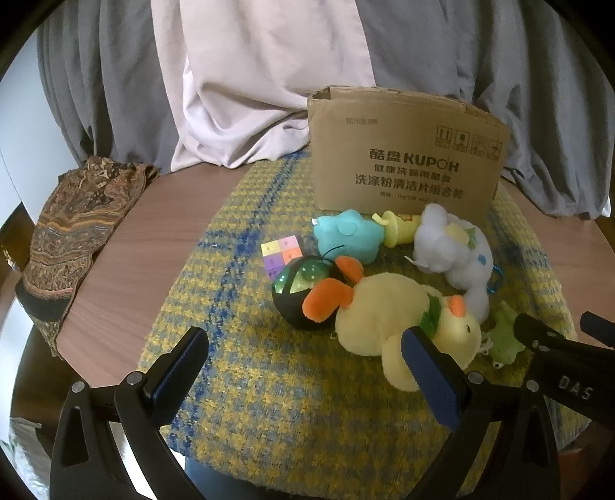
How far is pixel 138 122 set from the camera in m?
0.473

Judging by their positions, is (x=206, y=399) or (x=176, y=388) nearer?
(x=176, y=388)

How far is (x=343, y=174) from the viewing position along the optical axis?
0.863ft

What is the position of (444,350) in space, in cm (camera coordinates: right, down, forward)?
(9.1, 5.8, 12.8)

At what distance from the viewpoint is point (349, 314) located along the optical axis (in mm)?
152

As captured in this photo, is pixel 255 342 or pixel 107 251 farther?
pixel 107 251

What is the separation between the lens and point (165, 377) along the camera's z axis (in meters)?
0.067

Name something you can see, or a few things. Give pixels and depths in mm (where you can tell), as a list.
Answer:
- brown patterned cloth [73,227]
- yellow-and-blue checked mat [246,269]: 263 mm
- pale pink sheet [250,77]: 335 mm
- wooden table [146,231]: 363 mm

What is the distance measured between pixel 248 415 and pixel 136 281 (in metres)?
0.252

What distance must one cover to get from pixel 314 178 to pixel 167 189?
1.266ft

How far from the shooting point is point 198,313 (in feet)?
0.753

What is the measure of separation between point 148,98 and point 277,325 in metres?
0.714

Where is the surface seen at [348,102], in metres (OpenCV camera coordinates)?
(0.043, -0.159, 0.195)

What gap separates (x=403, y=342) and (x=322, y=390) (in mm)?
93

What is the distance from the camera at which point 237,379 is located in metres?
0.180

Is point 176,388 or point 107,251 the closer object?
point 176,388

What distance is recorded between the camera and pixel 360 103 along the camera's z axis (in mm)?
193

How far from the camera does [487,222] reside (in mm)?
275
